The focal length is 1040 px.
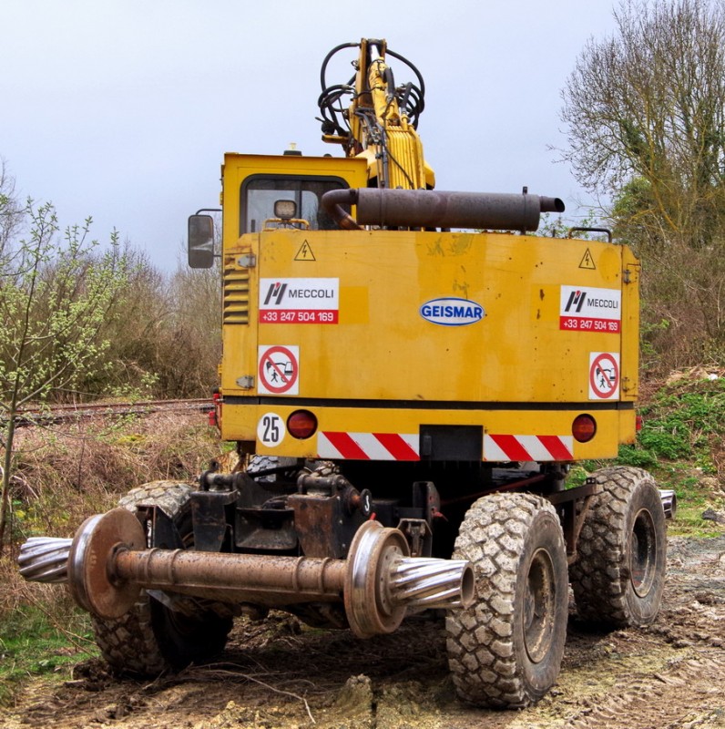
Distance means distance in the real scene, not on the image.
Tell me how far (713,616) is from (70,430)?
17.6 ft

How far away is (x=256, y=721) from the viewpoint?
473 cm

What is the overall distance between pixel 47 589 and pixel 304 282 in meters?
3.03

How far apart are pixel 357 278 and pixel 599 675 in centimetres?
249

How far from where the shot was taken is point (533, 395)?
5.44 metres

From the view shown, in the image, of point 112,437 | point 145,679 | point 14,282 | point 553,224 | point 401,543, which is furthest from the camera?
point 553,224

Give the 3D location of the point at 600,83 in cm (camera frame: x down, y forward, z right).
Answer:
(-598, 2212, 507)

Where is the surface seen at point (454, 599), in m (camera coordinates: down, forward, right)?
(0.99, 4.41, 0.39)

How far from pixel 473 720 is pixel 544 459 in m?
1.40

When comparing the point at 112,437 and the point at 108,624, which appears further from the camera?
the point at 112,437

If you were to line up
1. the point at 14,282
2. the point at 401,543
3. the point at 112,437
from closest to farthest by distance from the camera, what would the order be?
the point at 401,543, the point at 14,282, the point at 112,437

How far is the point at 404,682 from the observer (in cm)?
529

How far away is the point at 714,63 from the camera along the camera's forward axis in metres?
21.0

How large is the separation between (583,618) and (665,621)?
0.65 meters

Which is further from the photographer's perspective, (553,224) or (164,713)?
(553,224)

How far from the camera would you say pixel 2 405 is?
7.18 meters

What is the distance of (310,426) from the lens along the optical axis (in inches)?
212

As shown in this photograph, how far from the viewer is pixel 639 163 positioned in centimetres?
2114

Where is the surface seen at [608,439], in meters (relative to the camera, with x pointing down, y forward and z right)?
(0.42, 5.76, 1.36)

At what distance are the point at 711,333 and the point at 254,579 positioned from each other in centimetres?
1359

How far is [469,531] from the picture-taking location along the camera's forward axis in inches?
195

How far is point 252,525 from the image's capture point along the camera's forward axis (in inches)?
204

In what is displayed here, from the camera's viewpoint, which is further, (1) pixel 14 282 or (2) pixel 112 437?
(2) pixel 112 437
